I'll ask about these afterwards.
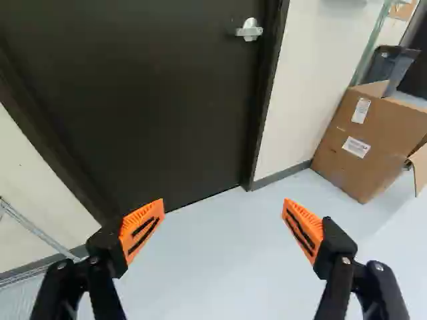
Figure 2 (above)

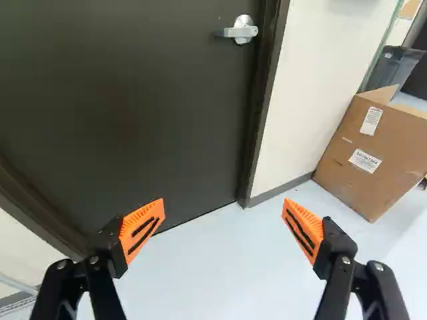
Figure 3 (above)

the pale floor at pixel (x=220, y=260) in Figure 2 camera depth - 892 millimeters
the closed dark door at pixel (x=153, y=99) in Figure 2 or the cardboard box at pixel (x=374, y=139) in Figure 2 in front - the closed dark door
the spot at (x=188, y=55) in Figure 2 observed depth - 639 millimeters
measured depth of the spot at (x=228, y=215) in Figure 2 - 1112 millimeters
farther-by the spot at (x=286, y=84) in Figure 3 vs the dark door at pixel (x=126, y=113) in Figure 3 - 112 millimeters
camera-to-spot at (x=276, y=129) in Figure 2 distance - 1002 millimeters
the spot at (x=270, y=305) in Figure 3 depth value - 746 millimeters
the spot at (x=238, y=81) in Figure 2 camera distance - 792 millimeters
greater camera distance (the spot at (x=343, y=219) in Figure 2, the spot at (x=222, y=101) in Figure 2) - the spot at (x=343, y=219) in Figure 2
